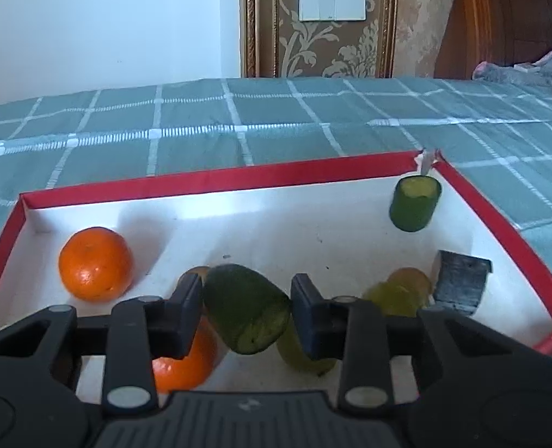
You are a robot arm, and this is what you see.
In camera coordinates, the point at (474, 254) has a depth of 26.3 centimetres.
The point at (327, 193) appears at a camera distance of 30.3 centimetres.
Looking through the camera, the point at (469, 85) is about 61.6 centimetres away.
Between the point at (31, 152) and the point at (143, 32), the more distant from the lens is the point at (143, 32).
The distance from the camera to the point at (26, 178) is 32.4 centimetres.
